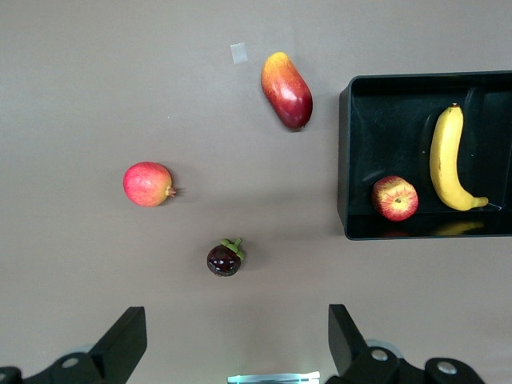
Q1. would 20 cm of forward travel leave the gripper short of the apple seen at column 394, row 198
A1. yep

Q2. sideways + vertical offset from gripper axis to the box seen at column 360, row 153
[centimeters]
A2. Shift 18.9 cm right and 10.3 cm up.

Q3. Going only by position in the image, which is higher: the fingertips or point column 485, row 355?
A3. The fingertips are higher in the image.

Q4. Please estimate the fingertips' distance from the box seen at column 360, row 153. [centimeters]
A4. The box seen at column 360, row 153 is 44.8 cm away.

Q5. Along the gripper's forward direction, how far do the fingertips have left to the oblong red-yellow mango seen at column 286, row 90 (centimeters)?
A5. Around 32.5 cm to go.

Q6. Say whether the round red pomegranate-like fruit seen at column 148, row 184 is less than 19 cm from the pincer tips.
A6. nope

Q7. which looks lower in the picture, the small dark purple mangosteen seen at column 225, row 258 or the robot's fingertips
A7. In the picture, the robot's fingertips appear lower than the small dark purple mangosteen seen at column 225, row 258.

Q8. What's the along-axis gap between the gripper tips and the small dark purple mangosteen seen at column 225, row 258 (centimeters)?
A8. I'd say 36.7 cm.

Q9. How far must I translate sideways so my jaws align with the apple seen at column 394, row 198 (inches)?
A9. About 9.0 in right.

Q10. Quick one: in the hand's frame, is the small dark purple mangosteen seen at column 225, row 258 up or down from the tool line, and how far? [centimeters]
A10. Go 8.0 cm down.

